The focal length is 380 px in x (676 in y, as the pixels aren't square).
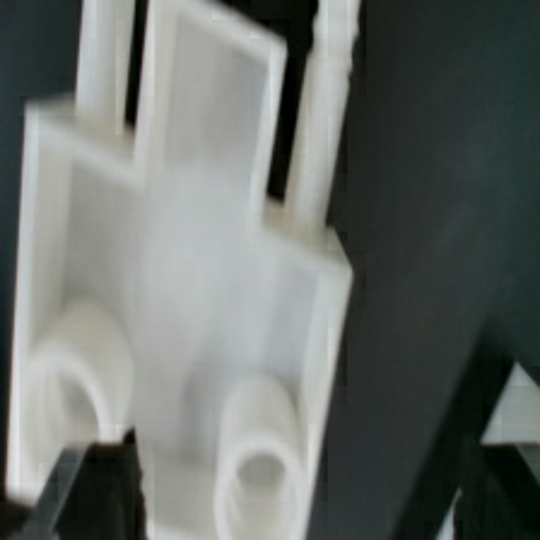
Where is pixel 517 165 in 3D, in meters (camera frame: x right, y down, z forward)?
(0.095, -0.022, 0.150)

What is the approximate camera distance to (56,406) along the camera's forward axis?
0.475 feet

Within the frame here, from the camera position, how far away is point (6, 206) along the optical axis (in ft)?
0.464

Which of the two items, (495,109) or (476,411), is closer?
(495,109)

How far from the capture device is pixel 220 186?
141 mm

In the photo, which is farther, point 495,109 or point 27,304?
point 495,109

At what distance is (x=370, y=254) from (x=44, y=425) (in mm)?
127

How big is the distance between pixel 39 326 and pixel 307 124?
0.320ft

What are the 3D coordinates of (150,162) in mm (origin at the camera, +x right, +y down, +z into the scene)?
(-38, -18, 119)

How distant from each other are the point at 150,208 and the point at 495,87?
132 millimetres

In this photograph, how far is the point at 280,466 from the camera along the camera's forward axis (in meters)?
0.158

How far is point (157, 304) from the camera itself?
0.147 metres

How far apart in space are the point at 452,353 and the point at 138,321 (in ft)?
0.421

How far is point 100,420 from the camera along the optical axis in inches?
4.97

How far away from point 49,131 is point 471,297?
156mm

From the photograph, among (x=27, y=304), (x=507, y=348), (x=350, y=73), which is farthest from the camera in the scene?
(x=507, y=348)

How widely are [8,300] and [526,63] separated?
20.4cm

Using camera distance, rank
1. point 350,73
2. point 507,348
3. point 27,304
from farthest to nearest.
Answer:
point 507,348 > point 350,73 > point 27,304

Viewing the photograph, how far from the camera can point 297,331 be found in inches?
5.95

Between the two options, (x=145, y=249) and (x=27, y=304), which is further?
(x=145, y=249)

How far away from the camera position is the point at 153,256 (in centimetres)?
14.4

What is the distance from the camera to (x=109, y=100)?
12.6cm

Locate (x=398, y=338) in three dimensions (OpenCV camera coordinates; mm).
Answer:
(52, 17, 159)
